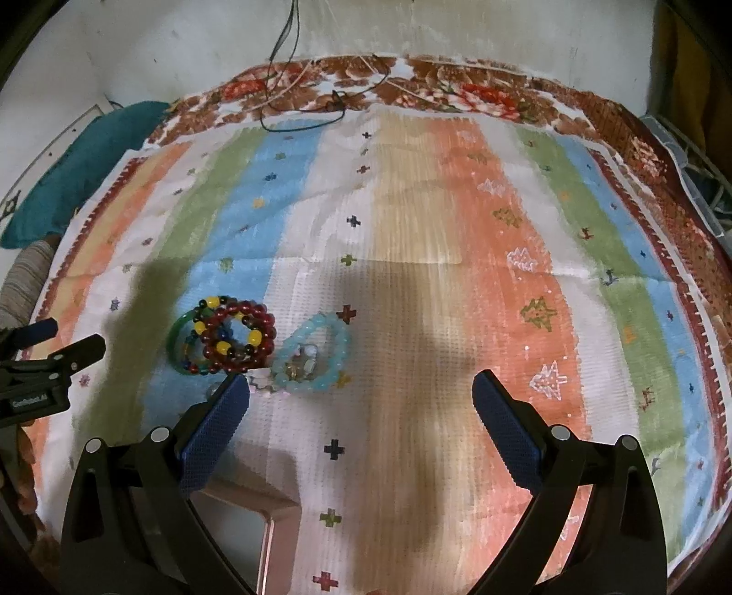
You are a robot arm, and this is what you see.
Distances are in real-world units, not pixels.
Pixel (363, 304) and pixel (280, 140) sit about 38.9 centimetres from each other.
For pixel (470, 479) versus pixel (363, 304), closer to the camera is pixel (470, 479).
Between pixel (579, 359) and pixel (407, 103), the distance is 59.1 centimetres.
